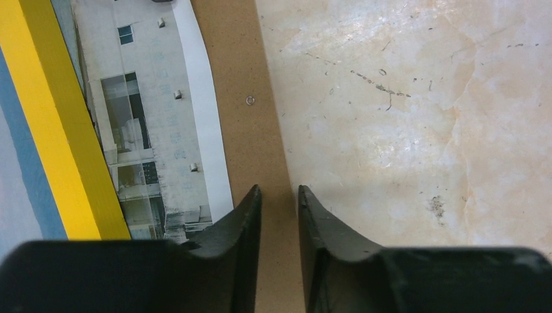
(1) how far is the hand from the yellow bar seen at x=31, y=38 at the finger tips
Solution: 15.1 cm
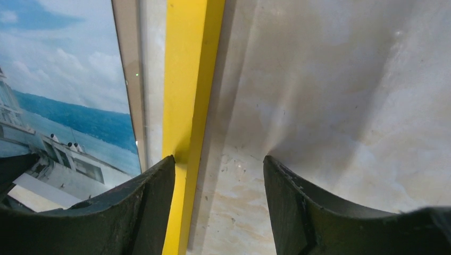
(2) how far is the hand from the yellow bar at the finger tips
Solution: 8.5 cm
